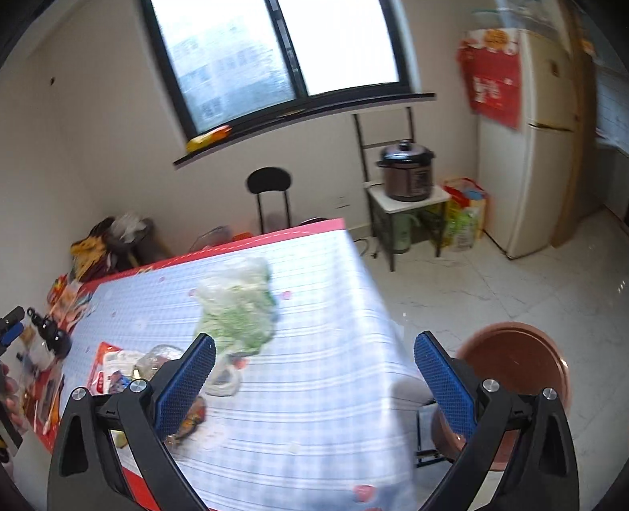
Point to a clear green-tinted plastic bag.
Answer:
[238, 305]

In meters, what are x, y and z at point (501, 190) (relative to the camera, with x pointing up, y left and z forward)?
(0.397, -1.104, 1.114)

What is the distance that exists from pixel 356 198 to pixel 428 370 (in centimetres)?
151.9

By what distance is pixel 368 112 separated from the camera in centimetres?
119.0

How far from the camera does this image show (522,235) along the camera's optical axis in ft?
3.486

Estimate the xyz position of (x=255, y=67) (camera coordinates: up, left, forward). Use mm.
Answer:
(1066, 331, 1063)

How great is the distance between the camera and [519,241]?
1.088 m

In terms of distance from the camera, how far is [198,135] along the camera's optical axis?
4.048 feet

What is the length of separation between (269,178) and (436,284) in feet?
3.390

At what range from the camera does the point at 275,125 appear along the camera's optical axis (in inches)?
46.58

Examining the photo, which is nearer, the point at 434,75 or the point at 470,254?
the point at 434,75

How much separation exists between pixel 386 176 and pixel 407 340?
31.48 inches

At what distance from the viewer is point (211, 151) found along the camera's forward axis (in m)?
1.208

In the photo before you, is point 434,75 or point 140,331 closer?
point 140,331

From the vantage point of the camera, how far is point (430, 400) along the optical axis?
0.304 metres

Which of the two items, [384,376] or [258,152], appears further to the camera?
[258,152]

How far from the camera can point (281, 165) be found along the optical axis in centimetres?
133.3

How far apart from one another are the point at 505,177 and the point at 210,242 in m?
1.821
